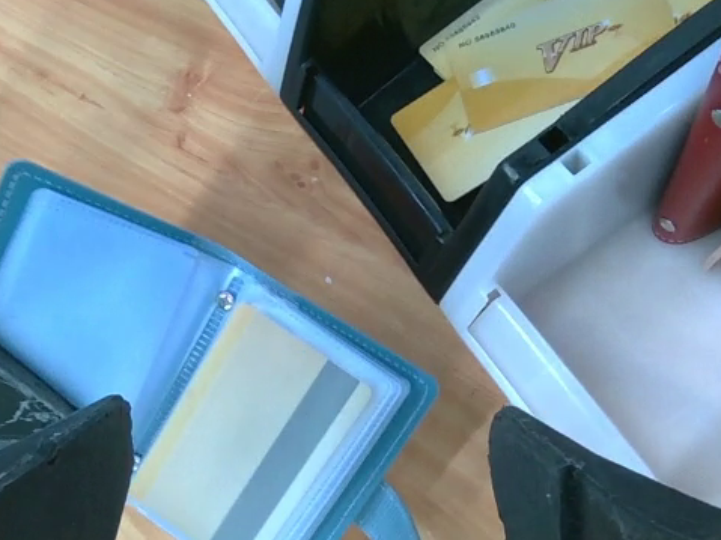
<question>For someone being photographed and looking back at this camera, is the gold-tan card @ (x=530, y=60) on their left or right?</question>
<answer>left</answer>
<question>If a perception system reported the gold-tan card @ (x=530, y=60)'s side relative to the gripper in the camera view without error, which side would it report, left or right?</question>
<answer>right</answer>
